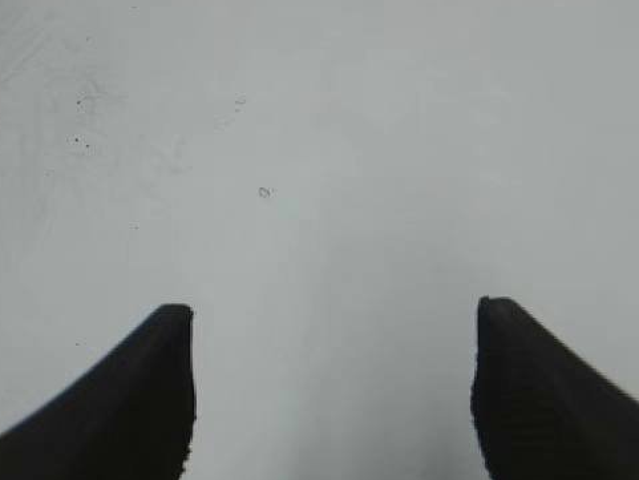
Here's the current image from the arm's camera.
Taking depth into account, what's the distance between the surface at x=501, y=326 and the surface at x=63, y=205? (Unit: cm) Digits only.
35.1

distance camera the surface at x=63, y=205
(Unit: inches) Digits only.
15.8

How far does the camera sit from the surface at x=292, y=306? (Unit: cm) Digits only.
36.2

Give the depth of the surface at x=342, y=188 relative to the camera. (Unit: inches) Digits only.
16.1

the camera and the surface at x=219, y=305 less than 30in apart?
yes

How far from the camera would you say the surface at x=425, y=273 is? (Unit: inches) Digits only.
14.7

